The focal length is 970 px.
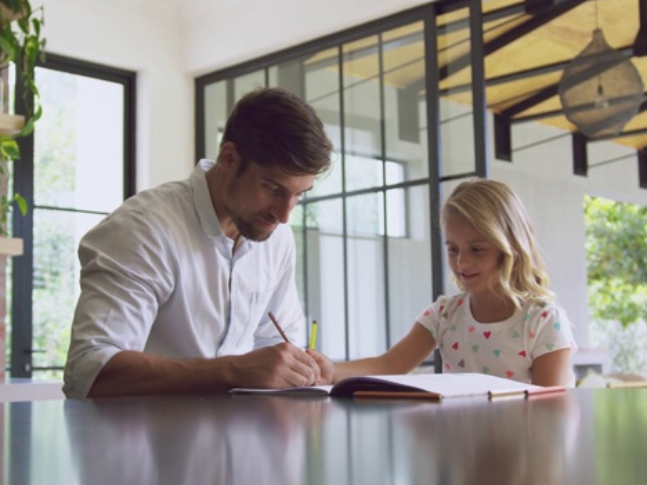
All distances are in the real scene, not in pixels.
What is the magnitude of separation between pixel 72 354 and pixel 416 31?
9.59ft

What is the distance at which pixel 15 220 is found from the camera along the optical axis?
14.4ft

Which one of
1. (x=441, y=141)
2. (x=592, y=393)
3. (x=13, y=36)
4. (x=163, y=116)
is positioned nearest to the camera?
(x=592, y=393)

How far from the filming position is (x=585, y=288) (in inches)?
349

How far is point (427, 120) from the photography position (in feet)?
13.5

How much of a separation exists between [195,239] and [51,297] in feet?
9.37

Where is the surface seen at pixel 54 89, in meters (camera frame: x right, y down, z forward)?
(-1.30, -0.74, 4.64)

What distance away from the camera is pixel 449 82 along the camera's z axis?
13.3ft

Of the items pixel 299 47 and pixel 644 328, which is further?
pixel 644 328

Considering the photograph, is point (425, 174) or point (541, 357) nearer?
point (541, 357)

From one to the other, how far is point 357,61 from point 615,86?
113 centimetres

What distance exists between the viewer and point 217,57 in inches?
192

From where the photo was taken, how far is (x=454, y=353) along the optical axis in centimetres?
222

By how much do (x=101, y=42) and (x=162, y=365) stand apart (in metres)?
3.43

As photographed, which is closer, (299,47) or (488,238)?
(488,238)

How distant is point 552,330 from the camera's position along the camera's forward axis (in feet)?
6.72

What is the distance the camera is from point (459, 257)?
2183mm

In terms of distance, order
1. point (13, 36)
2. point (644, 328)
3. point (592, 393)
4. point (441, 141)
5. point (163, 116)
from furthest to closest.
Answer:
1. point (644, 328)
2. point (163, 116)
3. point (441, 141)
4. point (13, 36)
5. point (592, 393)

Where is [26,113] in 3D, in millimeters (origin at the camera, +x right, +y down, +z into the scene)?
(-1358, -589, 4397)

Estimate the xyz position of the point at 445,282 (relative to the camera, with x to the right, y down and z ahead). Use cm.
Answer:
(51, 17, 404)

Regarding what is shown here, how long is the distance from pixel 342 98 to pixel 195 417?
3750 mm

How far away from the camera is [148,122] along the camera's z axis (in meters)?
4.86

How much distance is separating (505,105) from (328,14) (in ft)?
12.1
